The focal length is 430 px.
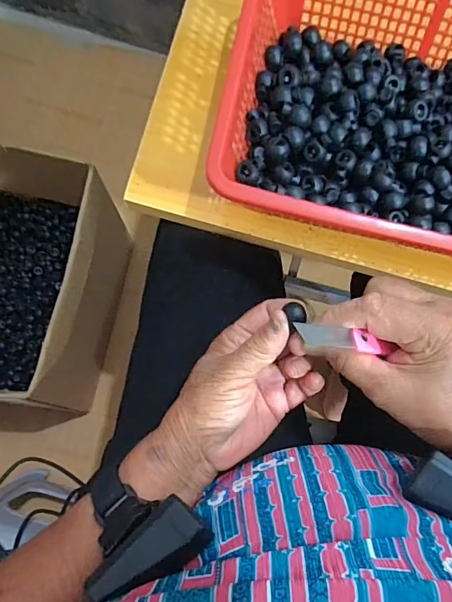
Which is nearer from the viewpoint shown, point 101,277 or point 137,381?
point 137,381

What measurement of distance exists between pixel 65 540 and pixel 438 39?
48.6cm

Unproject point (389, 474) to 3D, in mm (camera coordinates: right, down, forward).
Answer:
(109, 115, 256)

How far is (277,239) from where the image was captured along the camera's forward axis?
0.386 m

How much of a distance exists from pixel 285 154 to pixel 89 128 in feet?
2.565

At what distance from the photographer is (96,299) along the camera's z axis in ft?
2.404

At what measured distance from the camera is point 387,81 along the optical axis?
381 mm

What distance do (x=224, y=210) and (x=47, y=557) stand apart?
0.292 metres

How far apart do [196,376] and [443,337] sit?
0.159 m

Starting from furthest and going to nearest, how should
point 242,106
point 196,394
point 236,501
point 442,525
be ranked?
1. point 242,106
2. point 196,394
3. point 236,501
4. point 442,525

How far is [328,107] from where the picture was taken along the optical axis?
36.5 centimetres

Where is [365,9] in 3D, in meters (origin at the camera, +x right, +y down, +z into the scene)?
(0.121, -0.231, 0.407)

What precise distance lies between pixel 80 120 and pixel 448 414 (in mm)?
987

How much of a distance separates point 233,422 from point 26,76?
40.94 inches

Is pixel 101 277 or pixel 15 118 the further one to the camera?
pixel 15 118

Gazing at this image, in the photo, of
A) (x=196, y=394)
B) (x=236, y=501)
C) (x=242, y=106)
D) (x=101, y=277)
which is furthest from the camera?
(x=101, y=277)

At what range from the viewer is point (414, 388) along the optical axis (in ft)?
0.801

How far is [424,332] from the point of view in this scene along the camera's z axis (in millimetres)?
230

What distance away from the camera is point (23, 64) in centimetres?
109.8

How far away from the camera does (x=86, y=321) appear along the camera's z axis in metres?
0.714

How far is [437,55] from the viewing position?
1.352 ft

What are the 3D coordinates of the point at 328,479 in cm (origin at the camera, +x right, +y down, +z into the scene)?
(6.5, 11.4, 24.9)
